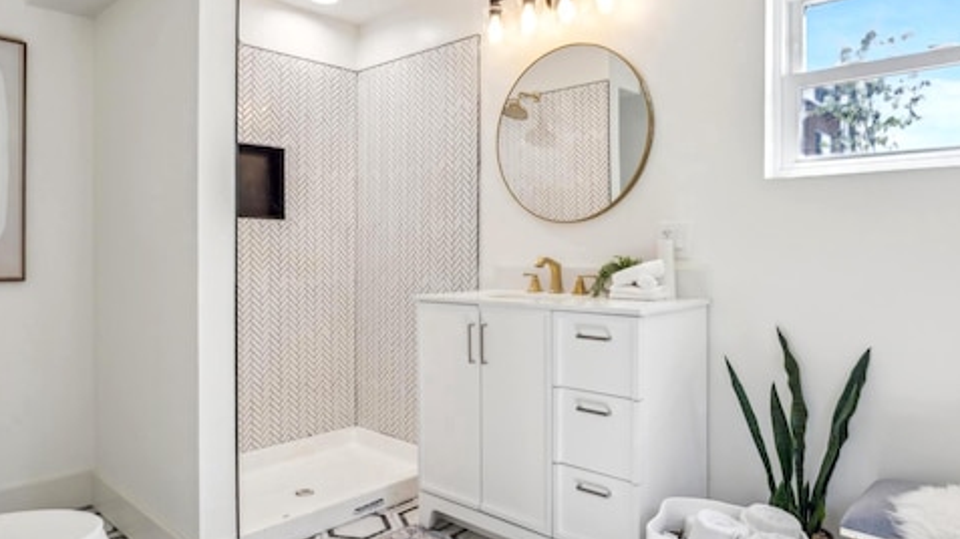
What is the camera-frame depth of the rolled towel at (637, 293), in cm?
216.2
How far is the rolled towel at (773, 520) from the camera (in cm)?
176.6
